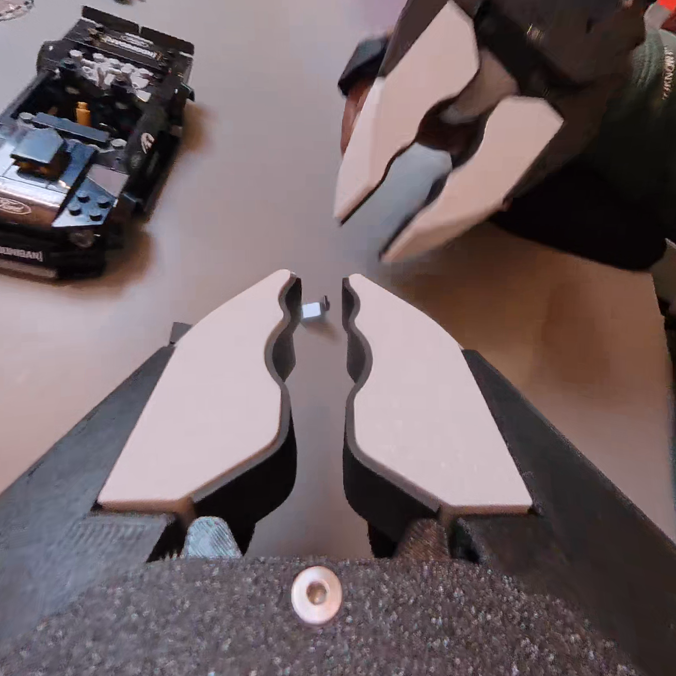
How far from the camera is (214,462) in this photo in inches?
2.74

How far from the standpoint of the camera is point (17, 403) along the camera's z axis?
15.1cm

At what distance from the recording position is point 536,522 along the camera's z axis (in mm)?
65

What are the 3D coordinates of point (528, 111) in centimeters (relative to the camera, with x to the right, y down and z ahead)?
(7.9, -9.5, 16.9)

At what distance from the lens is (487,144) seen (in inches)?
6.64

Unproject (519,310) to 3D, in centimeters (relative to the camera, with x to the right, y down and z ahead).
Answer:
(11.4, -1.9, 26.5)

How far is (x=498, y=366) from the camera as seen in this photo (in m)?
0.24

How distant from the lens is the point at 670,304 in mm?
326

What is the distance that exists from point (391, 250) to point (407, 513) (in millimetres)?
127

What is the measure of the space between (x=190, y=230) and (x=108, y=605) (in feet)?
0.63

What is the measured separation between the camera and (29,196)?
0.16 m

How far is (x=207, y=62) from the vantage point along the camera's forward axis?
0.935 feet

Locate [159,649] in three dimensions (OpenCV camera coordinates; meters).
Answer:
(-0.019, 0.033, 0.046)

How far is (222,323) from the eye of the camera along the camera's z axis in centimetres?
10.0

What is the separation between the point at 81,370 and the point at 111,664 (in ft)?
0.47
